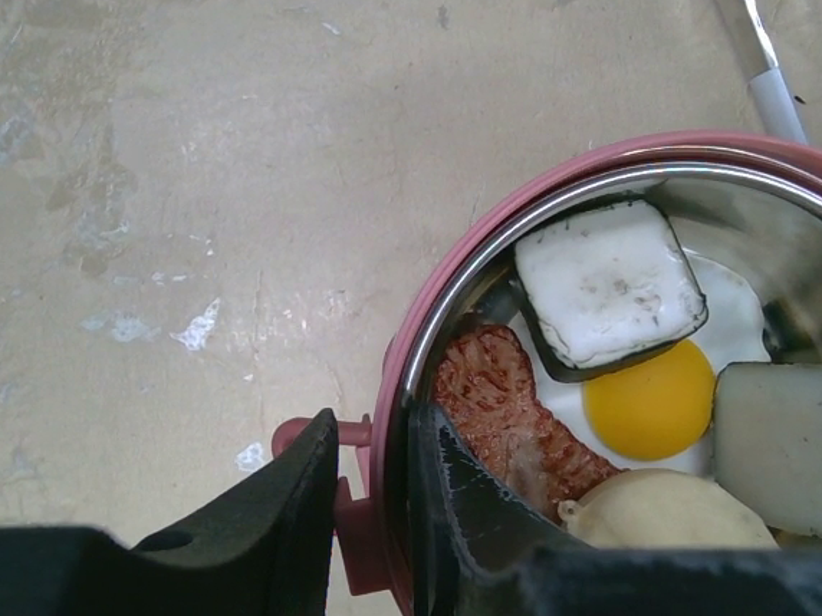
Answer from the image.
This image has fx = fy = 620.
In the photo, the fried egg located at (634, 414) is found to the right of the gripper.
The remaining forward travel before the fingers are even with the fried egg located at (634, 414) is 0.014 m.
